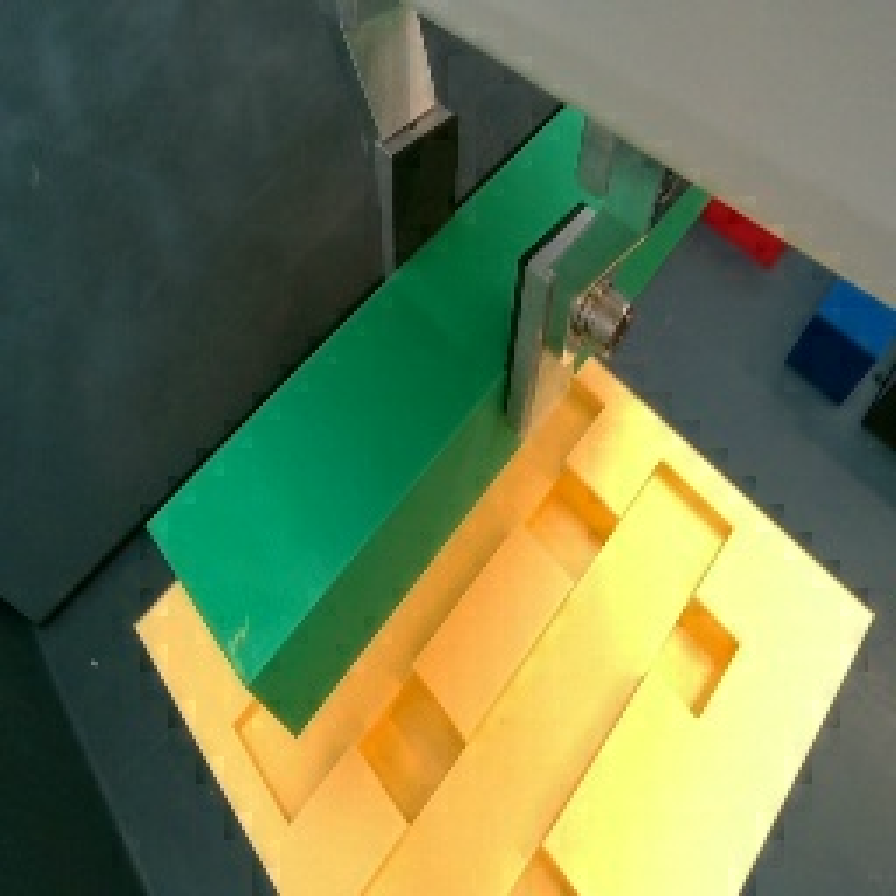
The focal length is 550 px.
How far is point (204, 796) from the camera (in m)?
0.267
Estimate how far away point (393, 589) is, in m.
0.134
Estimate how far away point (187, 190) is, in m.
0.312
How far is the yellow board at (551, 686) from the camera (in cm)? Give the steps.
True span ≈ 24.8 cm
Endpoints: (257, 845), (799, 553)
Span in the image = √((799 − 257)² + (845 − 553)²) = 616 px
Depth = focal length × true span / span in the image = 550 × 24.8 / 616 = 22.1 cm
